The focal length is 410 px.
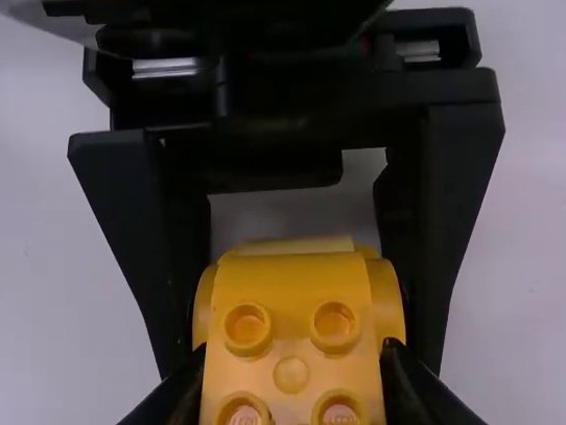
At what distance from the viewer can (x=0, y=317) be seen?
149mm

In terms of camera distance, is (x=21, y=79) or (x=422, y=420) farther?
(x=21, y=79)

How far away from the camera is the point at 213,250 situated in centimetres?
15.7

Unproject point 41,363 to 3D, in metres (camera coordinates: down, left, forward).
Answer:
(0.050, 0.080, 0.138)

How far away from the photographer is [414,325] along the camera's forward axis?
104mm

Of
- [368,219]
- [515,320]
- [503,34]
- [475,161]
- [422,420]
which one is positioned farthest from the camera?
[503,34]

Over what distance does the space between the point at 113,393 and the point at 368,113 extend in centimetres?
11.5

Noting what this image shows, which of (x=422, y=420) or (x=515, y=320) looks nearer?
(x=422, y=420)

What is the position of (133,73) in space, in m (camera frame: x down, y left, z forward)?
(-0.034, 0.037, 0.103)

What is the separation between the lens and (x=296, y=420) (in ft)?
0.24

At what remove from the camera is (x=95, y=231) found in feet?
0.55

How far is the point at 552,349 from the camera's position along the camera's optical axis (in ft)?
0.41

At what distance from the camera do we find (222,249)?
0.516ft

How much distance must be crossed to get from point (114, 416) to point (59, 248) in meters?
0.07

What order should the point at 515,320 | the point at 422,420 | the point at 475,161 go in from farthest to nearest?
the point at 515,320 → the point at 475,161 → the point at 422,420

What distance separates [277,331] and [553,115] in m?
0.17

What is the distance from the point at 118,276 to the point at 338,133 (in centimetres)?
10.2

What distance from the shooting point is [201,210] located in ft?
0.44

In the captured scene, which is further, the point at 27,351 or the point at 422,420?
the point at 27,351

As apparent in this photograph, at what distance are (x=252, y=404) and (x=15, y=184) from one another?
0.549ft

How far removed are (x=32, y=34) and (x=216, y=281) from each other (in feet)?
0.82

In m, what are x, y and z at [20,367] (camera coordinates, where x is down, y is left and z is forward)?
(0.051, 0.087, 0.138)

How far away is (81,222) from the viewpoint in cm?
17.0
